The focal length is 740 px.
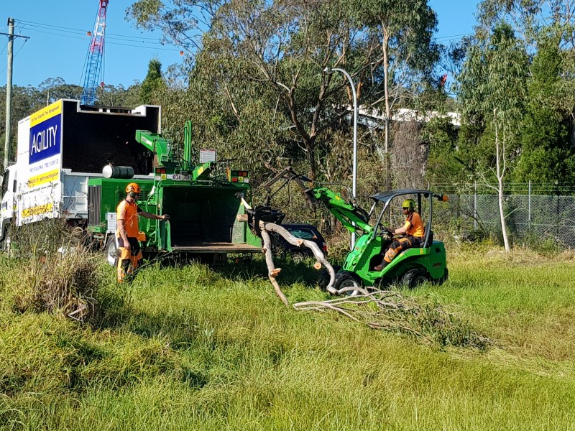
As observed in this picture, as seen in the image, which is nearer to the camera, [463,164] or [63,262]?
[63,262]

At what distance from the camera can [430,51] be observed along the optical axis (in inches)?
1257

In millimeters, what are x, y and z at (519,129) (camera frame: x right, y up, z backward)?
(7545, 2796, -24110)

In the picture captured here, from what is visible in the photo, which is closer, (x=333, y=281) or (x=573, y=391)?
(x=573, y=391)

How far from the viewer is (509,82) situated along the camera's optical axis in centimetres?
2324

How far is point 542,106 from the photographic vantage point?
89.4 feet

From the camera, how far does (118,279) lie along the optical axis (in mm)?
11771

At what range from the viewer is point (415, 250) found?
45.2 ft

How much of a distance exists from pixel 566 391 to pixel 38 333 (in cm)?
519

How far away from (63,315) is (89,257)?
85cm

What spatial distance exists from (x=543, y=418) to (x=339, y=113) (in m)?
27.7

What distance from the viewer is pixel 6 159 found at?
30.6 meters

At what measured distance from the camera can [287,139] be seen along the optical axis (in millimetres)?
31766

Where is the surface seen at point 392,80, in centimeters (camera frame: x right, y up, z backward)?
(464, 594, -3265)

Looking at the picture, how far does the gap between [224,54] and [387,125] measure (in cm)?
735

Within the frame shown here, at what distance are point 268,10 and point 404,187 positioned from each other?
8.86 metres

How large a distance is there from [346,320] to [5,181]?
14.1m

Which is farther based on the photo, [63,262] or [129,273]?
[129,273]

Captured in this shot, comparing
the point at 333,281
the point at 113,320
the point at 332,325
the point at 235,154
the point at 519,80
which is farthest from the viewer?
the point at 235,154

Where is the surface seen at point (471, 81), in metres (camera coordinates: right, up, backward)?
(5.99, 4.35, -24.05)

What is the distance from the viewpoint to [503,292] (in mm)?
13789

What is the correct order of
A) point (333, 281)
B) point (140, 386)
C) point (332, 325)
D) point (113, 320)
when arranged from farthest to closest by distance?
point (333, 281)
point (332, 325)
point (113, 320)
point (140, 386)

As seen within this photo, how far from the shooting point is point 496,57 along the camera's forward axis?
23.2 meters
